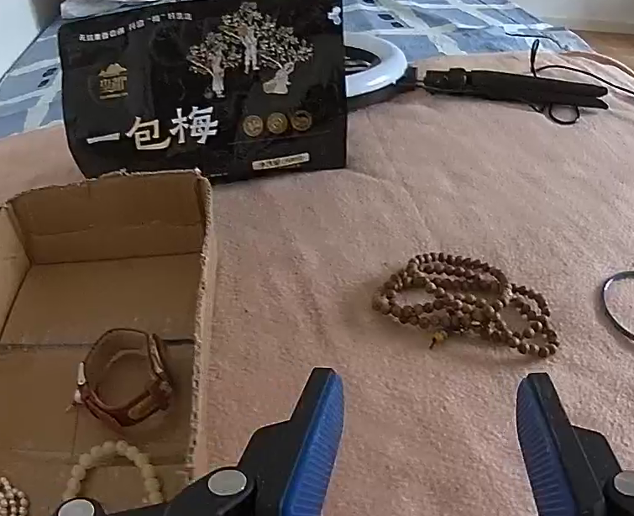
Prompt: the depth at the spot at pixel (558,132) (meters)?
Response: Around 0.476 m.

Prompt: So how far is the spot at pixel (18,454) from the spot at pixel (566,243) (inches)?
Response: Around 15.4 in.

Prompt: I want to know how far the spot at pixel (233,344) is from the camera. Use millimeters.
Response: Around 305 mm.

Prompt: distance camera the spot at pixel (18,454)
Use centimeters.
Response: Around 24.5 cm.

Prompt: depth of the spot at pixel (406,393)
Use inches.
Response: Around 10.6 in.

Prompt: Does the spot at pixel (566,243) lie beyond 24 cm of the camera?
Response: Yep.

